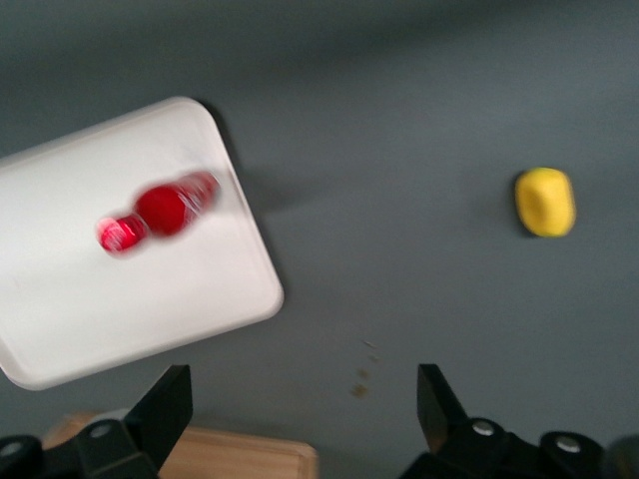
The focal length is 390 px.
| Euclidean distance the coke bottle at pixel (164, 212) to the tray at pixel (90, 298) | 0.24 meters. |
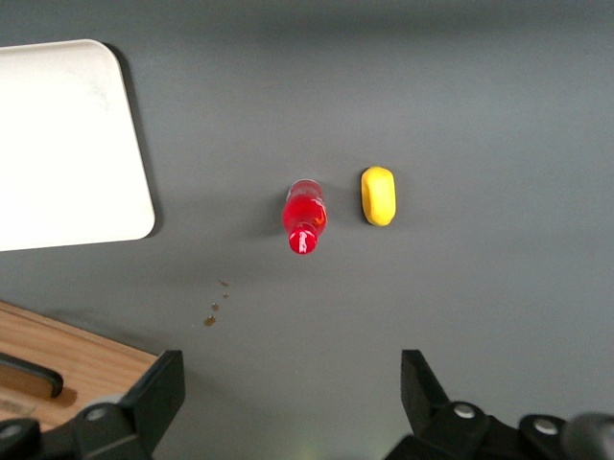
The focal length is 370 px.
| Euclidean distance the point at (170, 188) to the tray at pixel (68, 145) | 0.14 meters. |
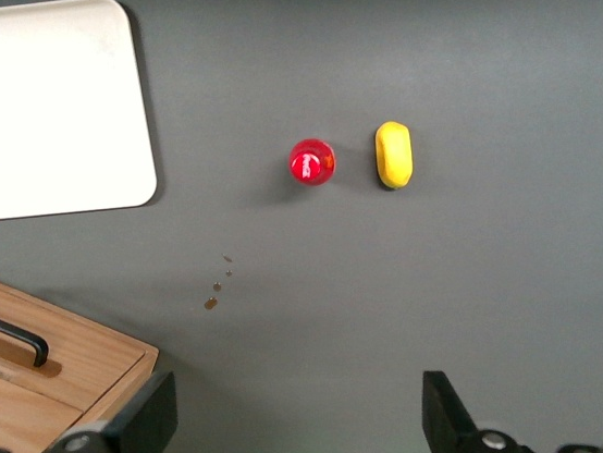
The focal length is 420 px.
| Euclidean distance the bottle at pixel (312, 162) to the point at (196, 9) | 0.30 meters. |
